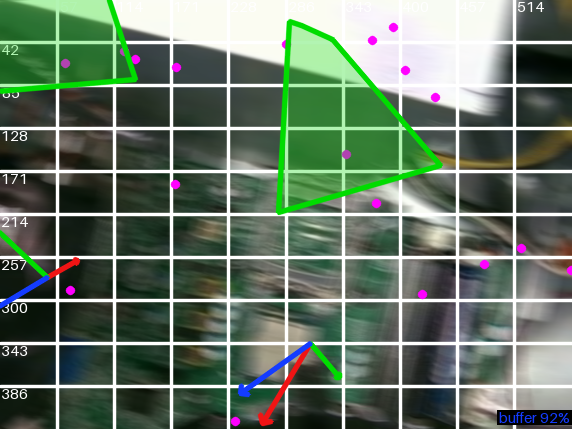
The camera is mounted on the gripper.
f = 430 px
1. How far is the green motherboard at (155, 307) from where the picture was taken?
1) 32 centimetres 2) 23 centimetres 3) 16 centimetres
2
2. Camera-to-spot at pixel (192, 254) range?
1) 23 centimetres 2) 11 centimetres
1
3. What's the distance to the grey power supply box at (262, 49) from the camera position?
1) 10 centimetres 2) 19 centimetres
1
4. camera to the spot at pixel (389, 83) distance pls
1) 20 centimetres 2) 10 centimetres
2
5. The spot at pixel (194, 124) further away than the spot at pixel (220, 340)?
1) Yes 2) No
2
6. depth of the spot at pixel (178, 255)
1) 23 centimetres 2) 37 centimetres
1
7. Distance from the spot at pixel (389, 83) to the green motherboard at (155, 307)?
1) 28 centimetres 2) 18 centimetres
2
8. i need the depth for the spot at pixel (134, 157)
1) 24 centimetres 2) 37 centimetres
1
